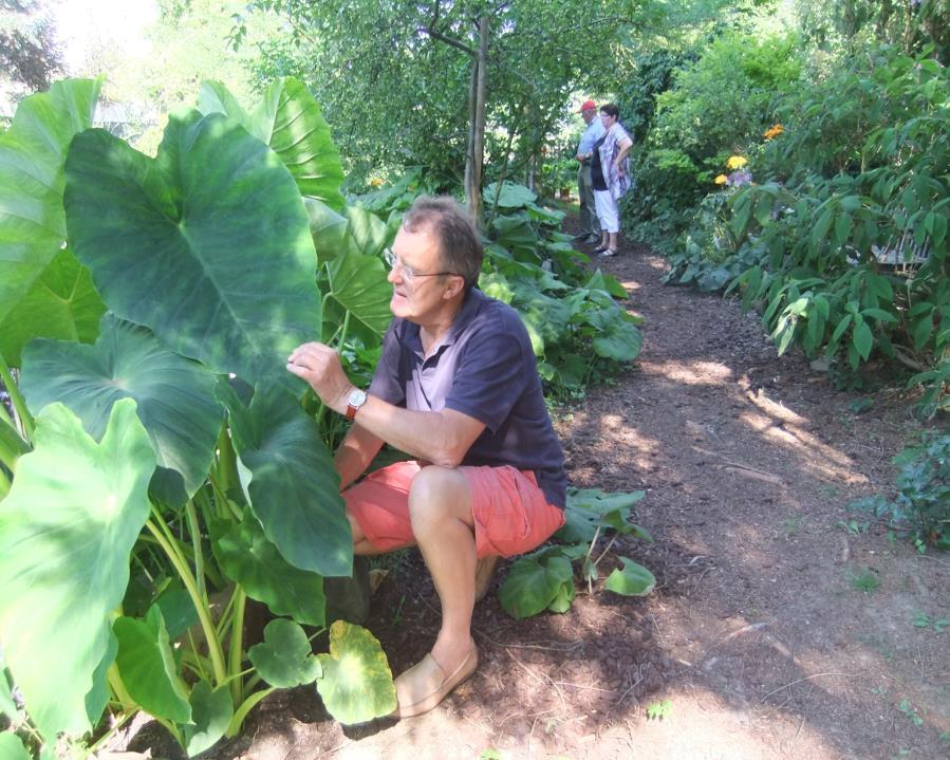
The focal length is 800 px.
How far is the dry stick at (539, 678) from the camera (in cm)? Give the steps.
Endpoints: (506, 648), (565, 699)
Actual span ≈ 18.2 cm
Span in pixels = sqrt((565 - 506)^2 + (699 - 648)^2) = 78 px
Distance from the camera = focal length * actual span / span in pixels = 800 * 18.2 / 78 = 186.7 cm
